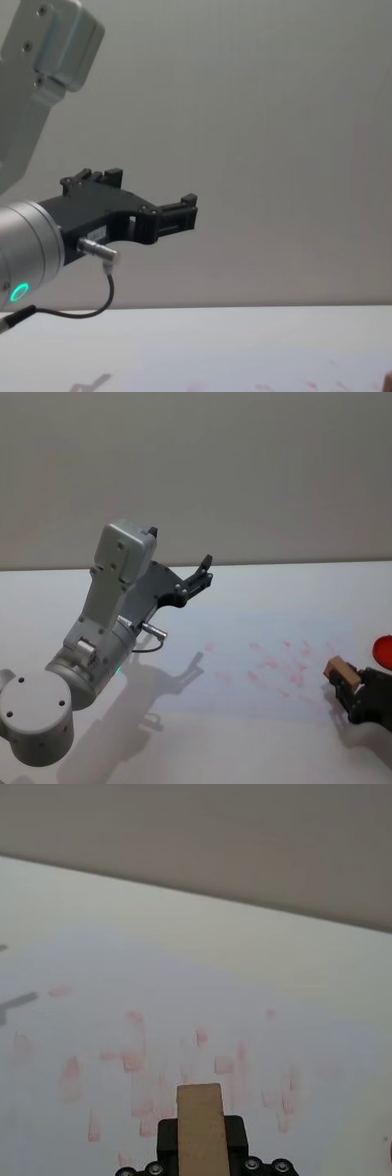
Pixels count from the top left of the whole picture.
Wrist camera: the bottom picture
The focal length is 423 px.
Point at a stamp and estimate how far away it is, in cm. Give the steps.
Location: (201, 1148)
Edge pixels: (176, 1152), (228, 1149)
Span in pixels = √((228 - 176)² + (1152 - 1149)²) = 52 px
Real span ≈ 1.8 cm
Depth = focal length · real span / span in pixels = 423 · 1.8 / 52 = 14.6 cm
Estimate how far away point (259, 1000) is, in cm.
32.0
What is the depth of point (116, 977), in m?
0.35
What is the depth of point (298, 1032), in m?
0.30
